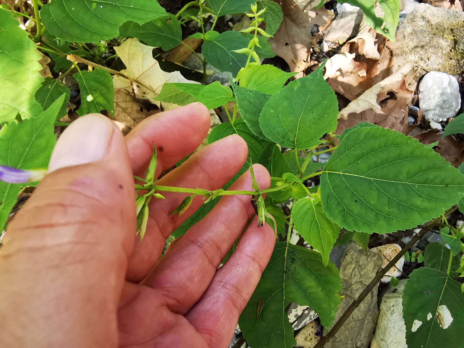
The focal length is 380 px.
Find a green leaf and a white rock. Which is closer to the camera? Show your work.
Green leaf: pixel (301, 112), depth ~ 16.2 cm
White rock: pixel (439, 96), depth ~ 27.2 cm
Comparison: 16.2 < 27.2
Closer: green leaf
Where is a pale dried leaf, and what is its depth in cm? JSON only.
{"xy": [143, 72], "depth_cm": 24.4}
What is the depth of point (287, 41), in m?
0.29
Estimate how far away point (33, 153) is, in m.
0.13
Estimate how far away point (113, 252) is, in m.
0.11
